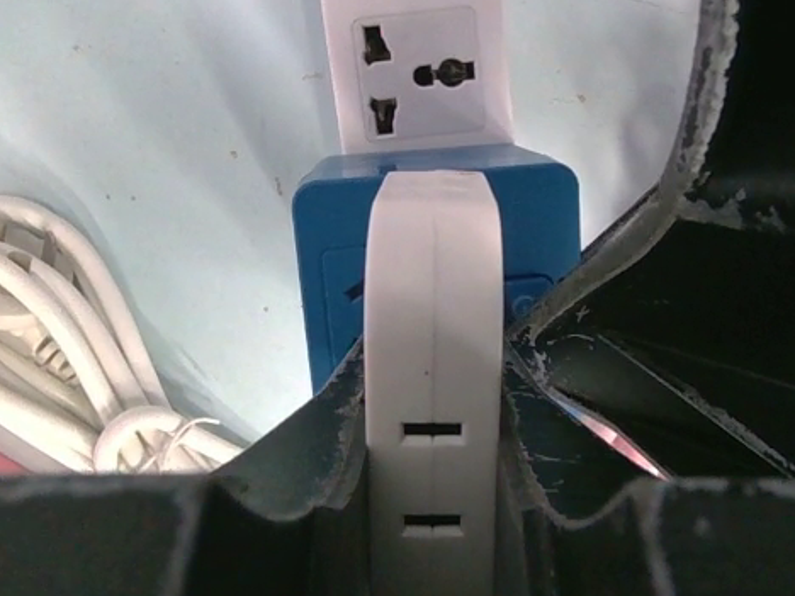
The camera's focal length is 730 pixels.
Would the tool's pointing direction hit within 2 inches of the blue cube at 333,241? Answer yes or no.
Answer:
yes
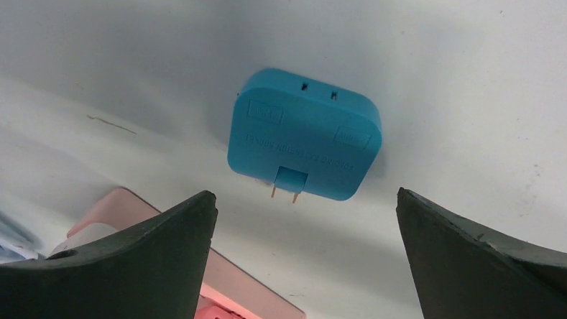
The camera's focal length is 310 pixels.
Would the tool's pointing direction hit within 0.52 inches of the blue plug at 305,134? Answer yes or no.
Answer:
no
